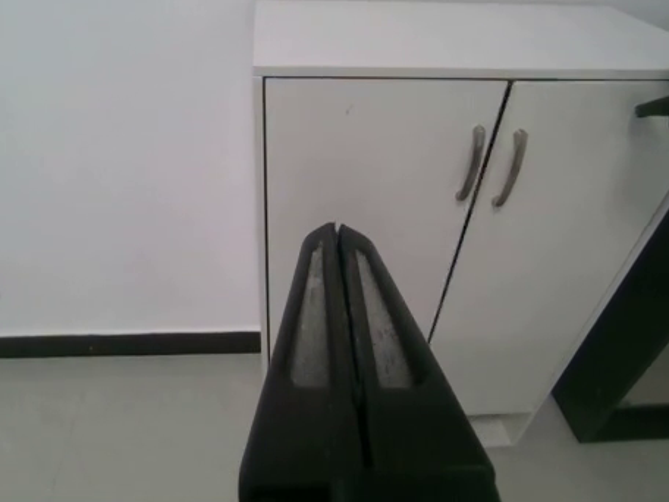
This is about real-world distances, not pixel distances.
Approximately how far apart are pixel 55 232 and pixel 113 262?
11.0cm

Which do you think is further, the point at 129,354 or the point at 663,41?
the point at 129,354

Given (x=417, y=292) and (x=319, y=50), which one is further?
(x=417, y=292)

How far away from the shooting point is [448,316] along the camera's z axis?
26.34 inches

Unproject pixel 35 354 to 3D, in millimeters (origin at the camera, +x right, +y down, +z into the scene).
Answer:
(-633, 219, 958)

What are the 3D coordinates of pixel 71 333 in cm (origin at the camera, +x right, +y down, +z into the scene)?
(-54.7, 17.2, 94.6)

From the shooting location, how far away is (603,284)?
0.66 metres

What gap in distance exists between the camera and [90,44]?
62.0 centimetres

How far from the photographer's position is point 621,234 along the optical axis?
0.61 metres

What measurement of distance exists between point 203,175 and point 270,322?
0.29 metres

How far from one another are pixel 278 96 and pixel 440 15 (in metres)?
0.28

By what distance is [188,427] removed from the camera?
0.90 meters

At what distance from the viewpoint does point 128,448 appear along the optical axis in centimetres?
86.5

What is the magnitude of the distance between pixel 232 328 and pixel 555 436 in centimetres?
68.9

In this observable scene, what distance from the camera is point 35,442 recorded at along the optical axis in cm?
85.4

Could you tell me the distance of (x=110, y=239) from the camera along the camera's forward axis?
816 millimetres

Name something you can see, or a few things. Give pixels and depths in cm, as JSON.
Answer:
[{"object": "cabinet", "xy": [373, 166], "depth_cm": 49.3}]

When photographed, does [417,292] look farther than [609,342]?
No
